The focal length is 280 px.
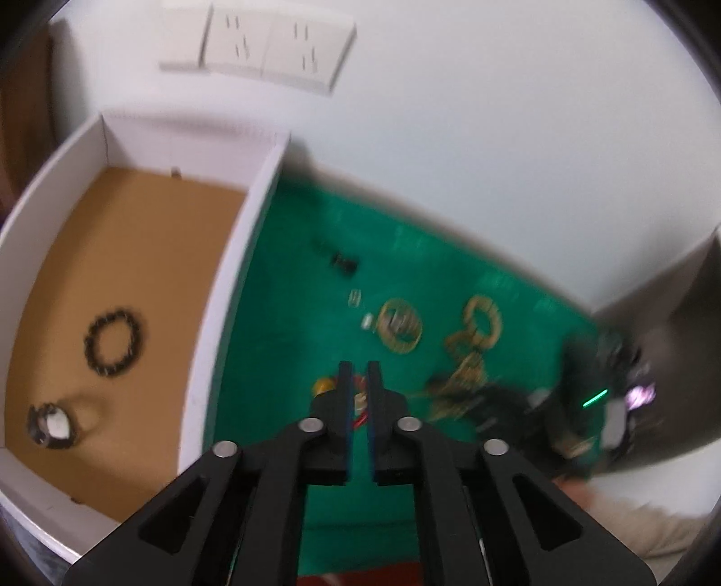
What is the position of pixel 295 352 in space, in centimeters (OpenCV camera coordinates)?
(-6.4, 5.7, 28.6)

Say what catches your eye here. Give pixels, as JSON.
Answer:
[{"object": "black bead bracelet", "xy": [115, 341]}]

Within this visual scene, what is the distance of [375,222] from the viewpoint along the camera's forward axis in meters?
0.40

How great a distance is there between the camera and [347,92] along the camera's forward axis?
265 millimetres

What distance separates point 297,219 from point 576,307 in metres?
0.75

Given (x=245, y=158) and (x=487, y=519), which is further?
(x=245, y=158)

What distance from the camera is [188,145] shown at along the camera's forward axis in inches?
11.01

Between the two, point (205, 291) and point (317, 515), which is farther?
point (205, 291)

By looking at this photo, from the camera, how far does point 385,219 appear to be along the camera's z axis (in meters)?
0.41

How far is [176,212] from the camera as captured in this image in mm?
290

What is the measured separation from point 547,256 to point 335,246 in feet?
1.43

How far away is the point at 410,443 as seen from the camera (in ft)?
0.24

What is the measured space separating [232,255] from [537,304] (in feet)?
1.94

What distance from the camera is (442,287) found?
1.377ft

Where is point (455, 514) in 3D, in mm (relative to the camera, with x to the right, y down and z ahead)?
(21, 47, 44)

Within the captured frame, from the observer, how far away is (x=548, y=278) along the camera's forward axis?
53.3cm

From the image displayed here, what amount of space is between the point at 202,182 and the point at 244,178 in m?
0.06

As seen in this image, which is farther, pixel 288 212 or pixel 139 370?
pixel 288 212
